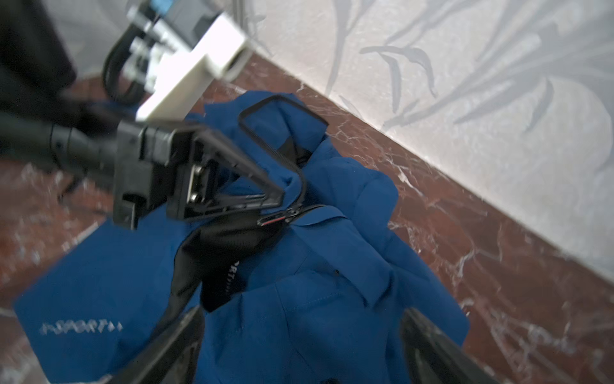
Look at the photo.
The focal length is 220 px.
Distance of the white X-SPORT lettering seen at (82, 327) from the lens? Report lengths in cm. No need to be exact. 21 cm
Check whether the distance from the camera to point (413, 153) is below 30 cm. no
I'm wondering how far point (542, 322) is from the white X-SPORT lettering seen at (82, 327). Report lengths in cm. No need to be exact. 62 cm
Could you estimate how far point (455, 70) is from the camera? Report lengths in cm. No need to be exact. 45 cm
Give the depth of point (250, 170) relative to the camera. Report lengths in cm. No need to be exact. 17 cm
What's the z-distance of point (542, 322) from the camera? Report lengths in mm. 341 mm
